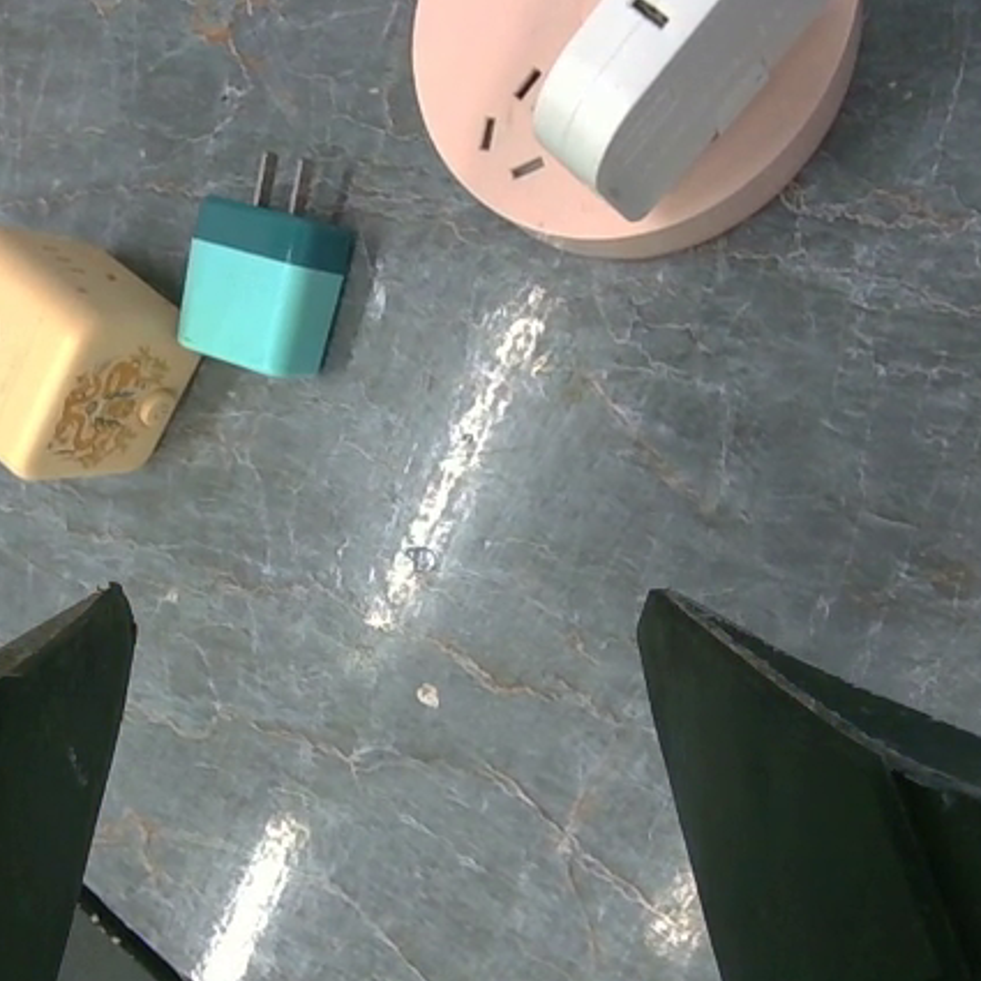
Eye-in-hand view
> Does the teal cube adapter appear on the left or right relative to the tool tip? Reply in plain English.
The teal cube adapter? left.
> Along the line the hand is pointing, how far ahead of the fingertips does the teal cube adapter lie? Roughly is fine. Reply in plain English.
Something like 13 cm.
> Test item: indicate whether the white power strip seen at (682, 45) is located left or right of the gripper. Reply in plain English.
It's right for the white power strip seen at (682, 45).
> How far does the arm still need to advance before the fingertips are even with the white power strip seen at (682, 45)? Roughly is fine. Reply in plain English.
I'd say 7 cm.
